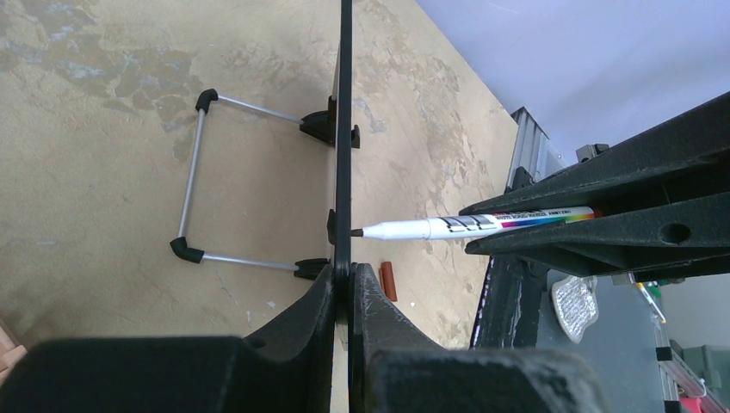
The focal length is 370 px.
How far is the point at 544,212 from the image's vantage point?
177 millimetres

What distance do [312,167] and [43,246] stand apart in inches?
8.91

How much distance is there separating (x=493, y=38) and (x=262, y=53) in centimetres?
51.8

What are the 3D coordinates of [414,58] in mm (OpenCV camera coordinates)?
(72, -250, 606)

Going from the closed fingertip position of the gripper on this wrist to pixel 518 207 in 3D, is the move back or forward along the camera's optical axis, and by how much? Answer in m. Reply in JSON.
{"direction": "forward", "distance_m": 0.028}

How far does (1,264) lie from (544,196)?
0.303 meters

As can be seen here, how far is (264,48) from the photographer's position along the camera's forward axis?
1.339ft

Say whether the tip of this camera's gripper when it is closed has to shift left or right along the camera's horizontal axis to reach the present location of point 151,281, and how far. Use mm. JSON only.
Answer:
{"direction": "left", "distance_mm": 148}

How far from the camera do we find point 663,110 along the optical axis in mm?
704

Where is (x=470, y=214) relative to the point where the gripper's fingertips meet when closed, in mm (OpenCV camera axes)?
(55, -23, 26)

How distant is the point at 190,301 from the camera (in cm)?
27.1

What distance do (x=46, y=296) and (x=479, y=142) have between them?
1.945ft

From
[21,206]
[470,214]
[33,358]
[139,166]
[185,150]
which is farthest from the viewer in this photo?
[185,150]

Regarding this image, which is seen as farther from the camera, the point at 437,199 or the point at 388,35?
the point at 388,35

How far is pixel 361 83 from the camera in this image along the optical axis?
1.616 ft

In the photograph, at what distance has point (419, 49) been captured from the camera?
627 mm

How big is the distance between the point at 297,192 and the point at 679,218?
29.6cm

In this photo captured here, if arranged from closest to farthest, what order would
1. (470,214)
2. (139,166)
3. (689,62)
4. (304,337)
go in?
(304,337)
(470,214)
(139,166)
(689,62)

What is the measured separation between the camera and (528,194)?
0.562ft

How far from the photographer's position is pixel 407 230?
0.156 metres

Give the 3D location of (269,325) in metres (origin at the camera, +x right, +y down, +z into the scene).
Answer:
(-0.023, 0.026, 0.085)

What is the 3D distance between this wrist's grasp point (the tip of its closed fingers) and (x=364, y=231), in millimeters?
18

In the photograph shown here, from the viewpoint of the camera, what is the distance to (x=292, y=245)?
341 mm

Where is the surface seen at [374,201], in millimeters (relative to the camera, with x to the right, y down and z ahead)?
(5, -10, 429)

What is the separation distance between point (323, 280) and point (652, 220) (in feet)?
0.432

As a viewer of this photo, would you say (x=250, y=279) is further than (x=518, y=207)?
Yes

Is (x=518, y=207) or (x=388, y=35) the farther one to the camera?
(x=388, y=35)
